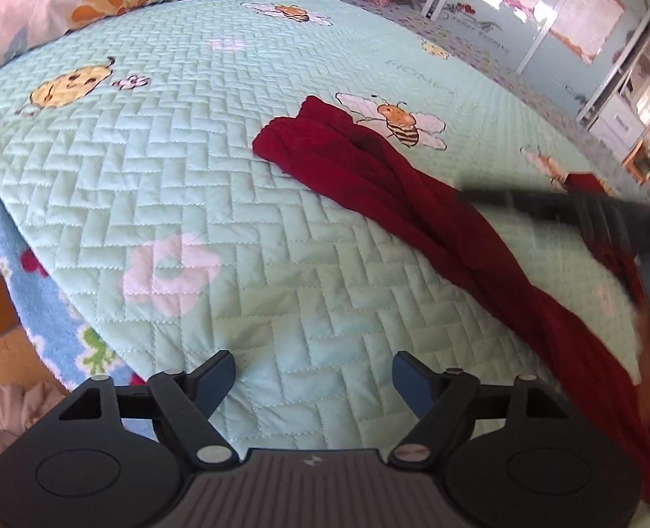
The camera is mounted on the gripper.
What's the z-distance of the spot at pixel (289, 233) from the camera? 19.8 centimeters
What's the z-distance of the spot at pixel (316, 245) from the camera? 19.9 centimeters
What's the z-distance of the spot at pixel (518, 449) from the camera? 5.4 centimeters
